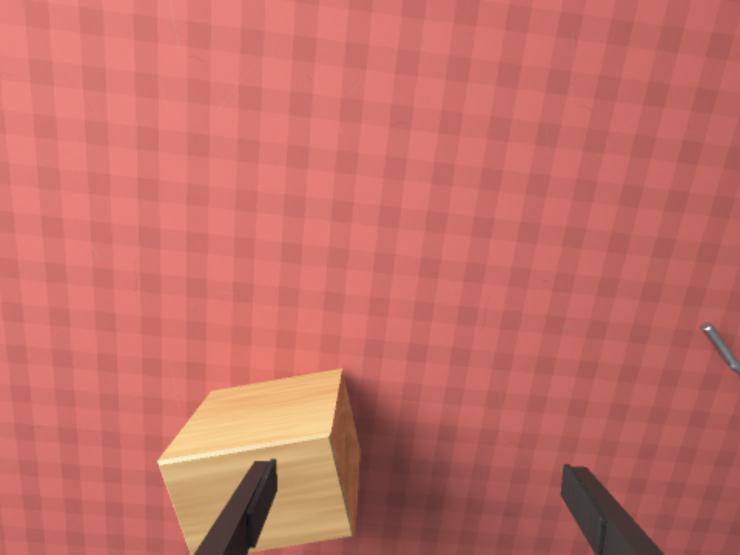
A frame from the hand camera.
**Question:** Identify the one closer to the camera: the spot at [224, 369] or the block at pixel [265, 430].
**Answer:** The nearer one is the block at pixel [265, 430].

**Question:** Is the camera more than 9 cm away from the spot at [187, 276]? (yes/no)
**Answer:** Yes

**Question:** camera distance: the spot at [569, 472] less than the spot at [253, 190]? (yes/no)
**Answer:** Yes

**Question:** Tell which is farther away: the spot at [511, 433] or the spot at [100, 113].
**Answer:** The spot at [511, 433], it's more distant.

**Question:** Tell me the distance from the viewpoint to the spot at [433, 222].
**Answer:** Roughly 20.4 cm from the viewpoint.

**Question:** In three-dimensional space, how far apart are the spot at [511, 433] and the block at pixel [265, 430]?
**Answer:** 13.8 cm or so.

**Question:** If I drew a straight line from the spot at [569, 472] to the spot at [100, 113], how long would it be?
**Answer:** They're about 24.0 cm apart.

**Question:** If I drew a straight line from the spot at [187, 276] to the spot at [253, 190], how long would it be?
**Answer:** That's roughly 5.7 cm.

